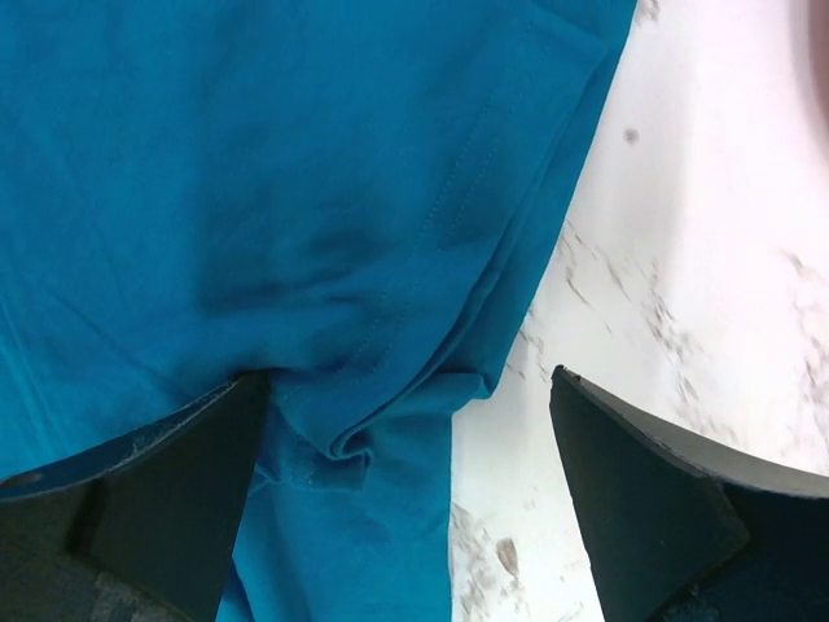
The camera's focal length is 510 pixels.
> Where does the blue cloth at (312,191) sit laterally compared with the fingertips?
left 2.7 cm
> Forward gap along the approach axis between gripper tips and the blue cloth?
4.2 cm
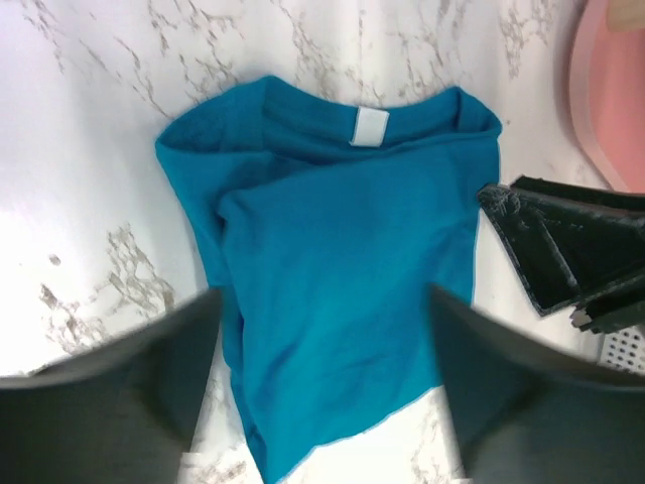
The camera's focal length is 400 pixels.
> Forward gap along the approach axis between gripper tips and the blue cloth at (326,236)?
6.3 cm
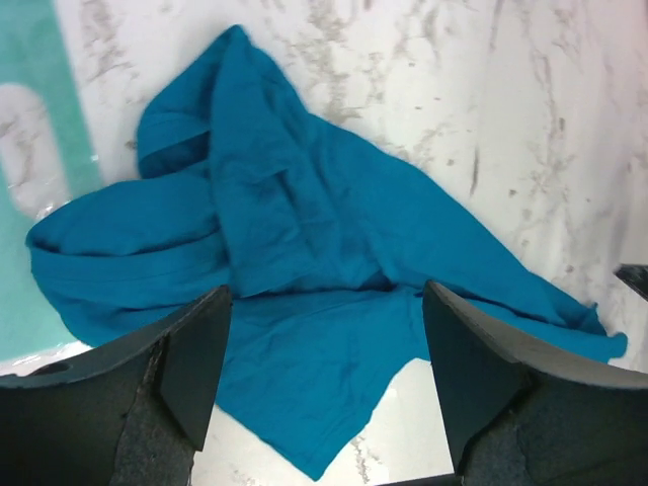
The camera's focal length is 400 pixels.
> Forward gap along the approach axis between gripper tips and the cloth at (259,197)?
12.6 cm
